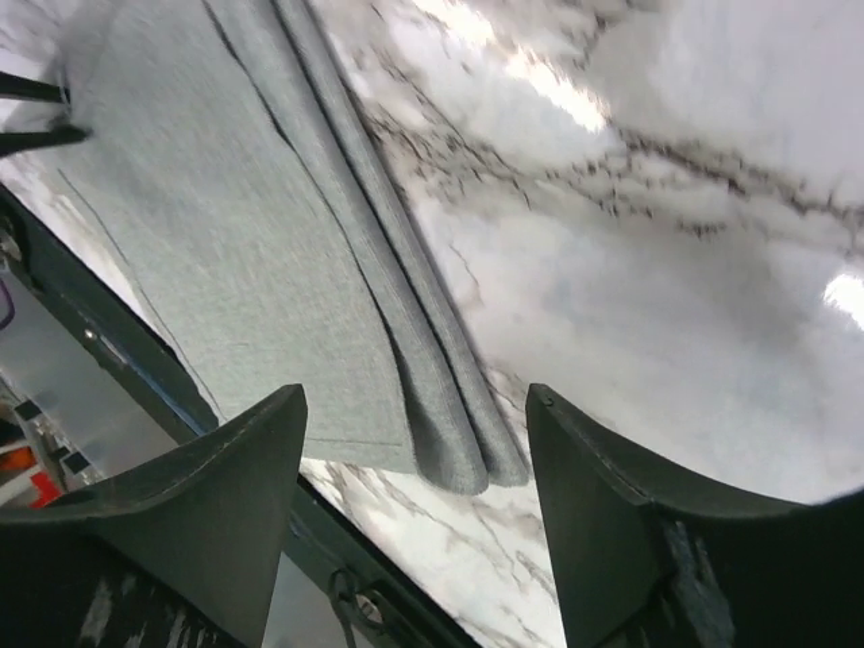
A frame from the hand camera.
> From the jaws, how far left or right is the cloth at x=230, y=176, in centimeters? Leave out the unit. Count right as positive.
-8.6
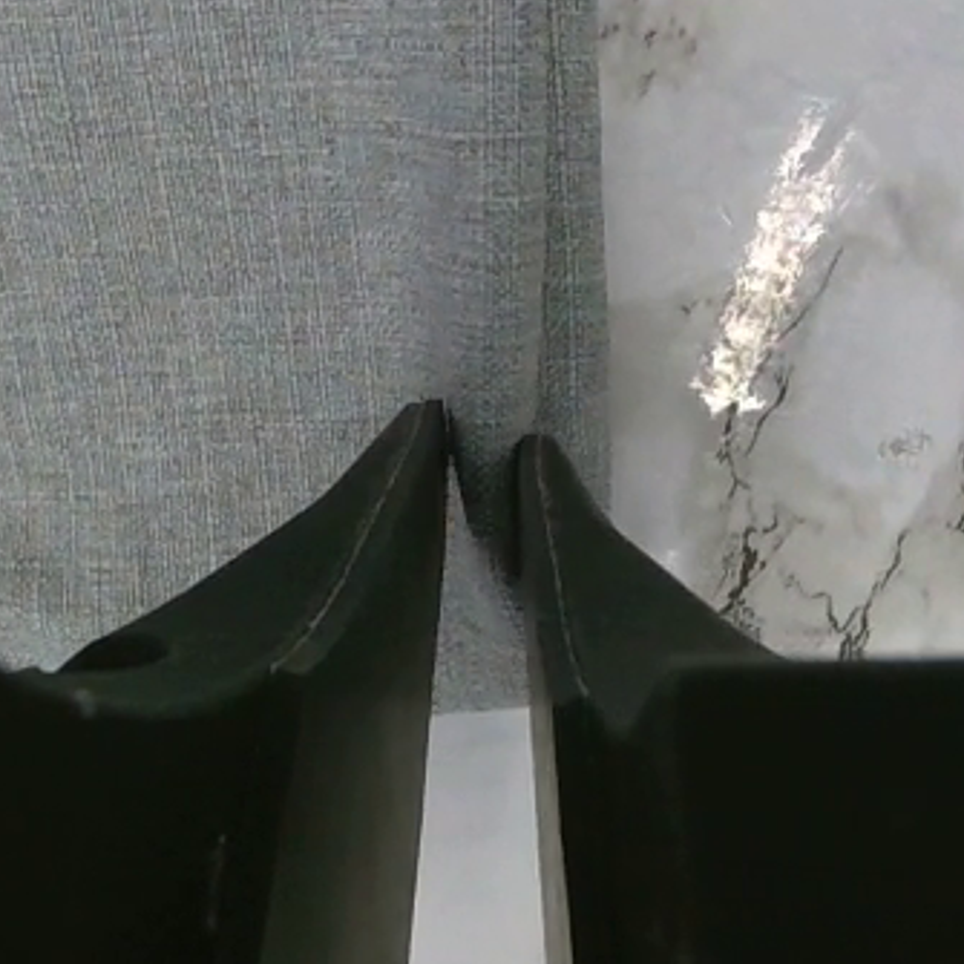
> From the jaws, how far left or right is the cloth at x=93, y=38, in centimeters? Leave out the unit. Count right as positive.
-5.0
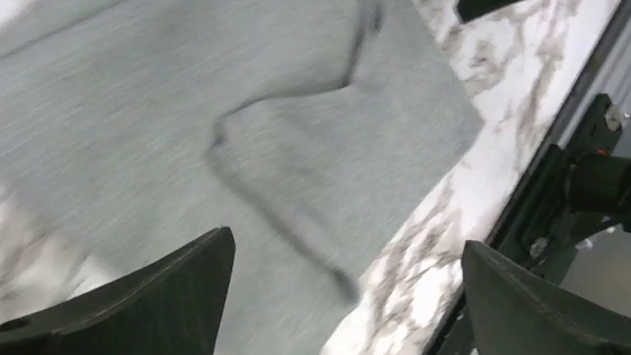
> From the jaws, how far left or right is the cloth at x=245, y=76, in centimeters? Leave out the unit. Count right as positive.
-6.2
